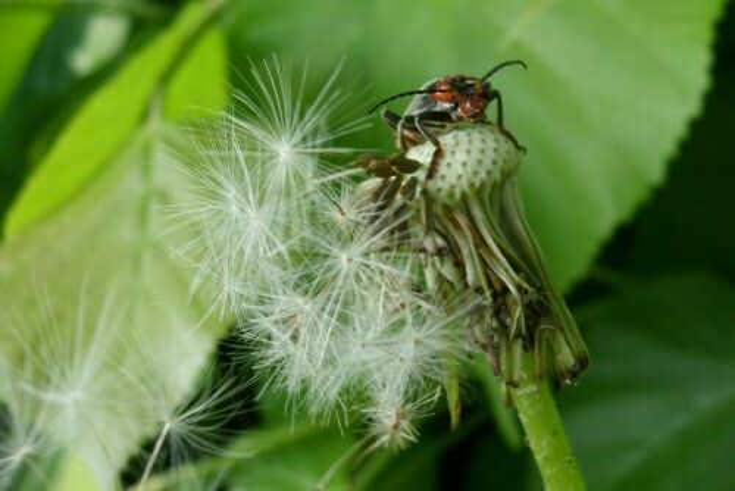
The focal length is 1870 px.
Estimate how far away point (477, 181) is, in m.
0.161
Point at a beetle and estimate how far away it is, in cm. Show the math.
Pixel: (446, 110)
Endpoints: (394, 130), (526, 66)
Size in pixels = √((526 − 394)² + (130 − 66)²) = 147 px
Actual size ≈ 1.3 cm
Distance = focal length × actual size ÷ size in pixels = 1870 × 1.3 ÷ 147 = 16.5 cm
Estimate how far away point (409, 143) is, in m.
0.166
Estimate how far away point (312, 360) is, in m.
0.178
